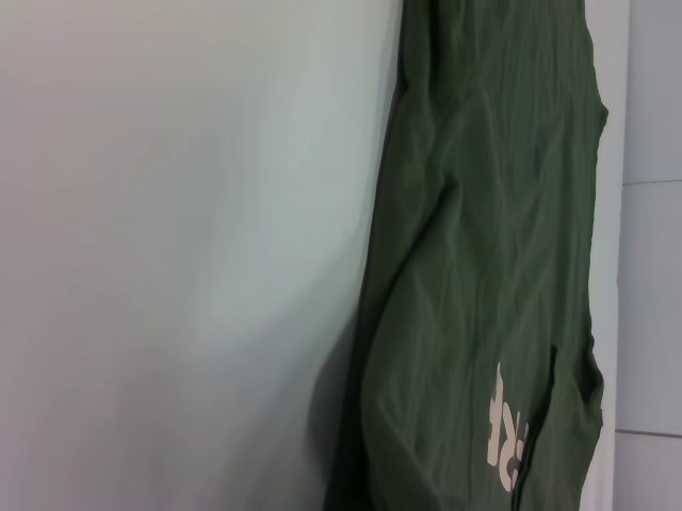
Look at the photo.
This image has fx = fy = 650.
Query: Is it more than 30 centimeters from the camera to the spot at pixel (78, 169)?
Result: no
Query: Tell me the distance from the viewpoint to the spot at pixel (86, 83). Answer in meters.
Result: Close to 0.130 meters.
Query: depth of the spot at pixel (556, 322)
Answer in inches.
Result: It's about 20.1 inches away.
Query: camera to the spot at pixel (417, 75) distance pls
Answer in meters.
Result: 0.263 meters.
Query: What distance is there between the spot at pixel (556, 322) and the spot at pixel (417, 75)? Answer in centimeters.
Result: Best guess: 30.9 centimeters.
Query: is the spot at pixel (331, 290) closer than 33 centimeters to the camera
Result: yes
